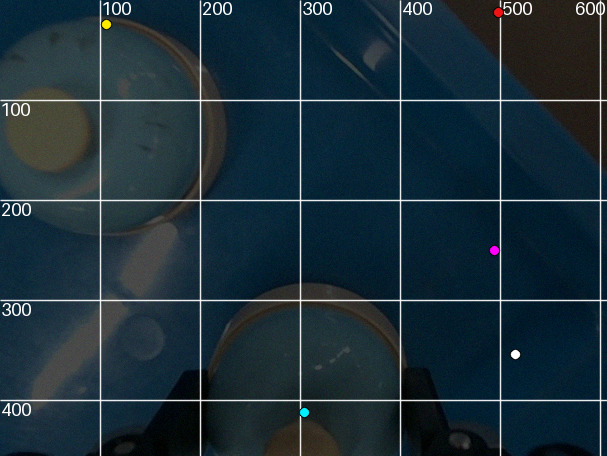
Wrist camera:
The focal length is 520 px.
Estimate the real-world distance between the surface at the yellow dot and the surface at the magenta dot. About 5.1 inches
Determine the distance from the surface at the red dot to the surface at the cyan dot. About 5.1 inches
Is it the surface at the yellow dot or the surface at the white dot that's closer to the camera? The surface at the yellow dot
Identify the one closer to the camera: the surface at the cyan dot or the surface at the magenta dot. The surface at the cyan dot
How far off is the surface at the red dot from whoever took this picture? About 6.0 inches
